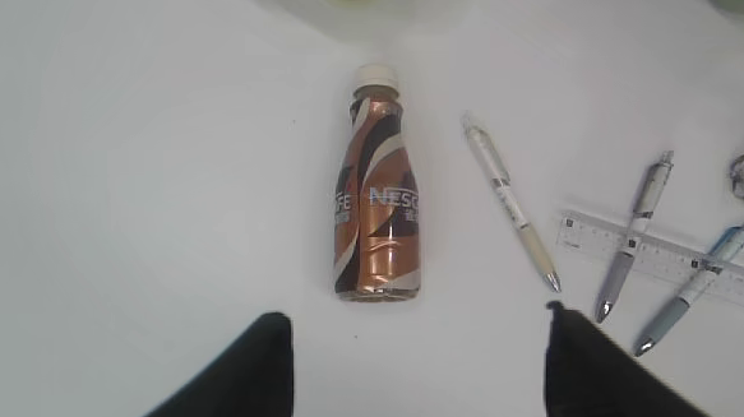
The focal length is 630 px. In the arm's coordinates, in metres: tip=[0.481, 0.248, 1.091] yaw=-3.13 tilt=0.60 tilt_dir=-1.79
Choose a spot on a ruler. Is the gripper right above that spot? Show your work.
Ruler: pixel (668, 262)
Going straight down, the gripper lands at: (341, 335)
Offset right in the picture ≈ 0.245 m
Offset up in the picture ≈ 0.056 m
Picture right, in the arm's axes = (cos(yaw), sin(yaw)) = (cos(-3.13), sin(-3.13)) = (-1.000, -0.012)
Picture up, in the arm's axes = (-sin(yaw), cos(yaw)) = (0.012, -1.000)
Move = offset right * picture right + offset up * picture up = 0.245 * (-1.000, -0.012) + 0.056 * (0.012, -1.000) = (-0.244, -0.059) m
Goal = tip + move = (0.481, 0.248) + (-0.244, -0.059) = (0.237, 0.189) m
Length of the move = sqrt((-0.244)^2 + (-0.059)^2) = 0.251 m
Lined up (within 0.02 m)? 0.251 >= 0.02, so no
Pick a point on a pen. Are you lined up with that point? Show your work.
Pen: pixel (480, 142)
Going straight down, the gripper lands at: (341, 335)
Offset right in the picture ≈ 0.100 m
Offset up in the picture ≈ 0.143 m
Picture right, in the arm's axes = (cos(yaw), sin(yaw)) = (cos(-3.13), sin(-3.13)) = (-1.000, -0.012)
Picture up, in the arm's axes = (-sin(yaw), cos(yaw)) = (0.012, -1.000)
Move = offset right * picture right + offset up * picture up = 0.100 * (-1.000, -0.012) + 0.143 * (0.012, -1.000) = (-0.098, -0.144) m
Goal = tip + move = (0.481, 0.248) + (-0.098, -0.144) = (0.383, 0.104) m
Length of the move = sqrt((-0.098)^2 + (-0.144)^2) = 0.174 m
Lined up (within 0.02 m)? 0.174 >= 0.02, so no
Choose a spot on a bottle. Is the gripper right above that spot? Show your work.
Bottle: pixel (375, 195)
Going straight down, the gripper lands at: (341, 335)
Offset right in the picture ≈ 0.017 m
Offset up in the picture ≈ 0.089 m
Picture right, in the arm's axes = (cos(yaw), sin(yaw)) = (cos(-3.13), sin(-3.13)) = (-1.000, -0.012)
Picture up, in the arm's axes = (-sin(yaw), cos(yaw)) = (0.012, -1.000)
Move = offset right * picture right + offset up * picture up = 0.017 * (-1.000, -0.012) + 0.089 * (0.012, -1.000) = (-0.016, -0.089) m
Goal = tip + move = (0.481, 0.248) + (-0.016, -0.089) = (0.465, 0.159) m
Length of the move = sqrt((-0.016)^2 + (-0.089)^2) = 0.090 m
Lined up (within 0.02 m)? 0.090 >= 0.02, so no
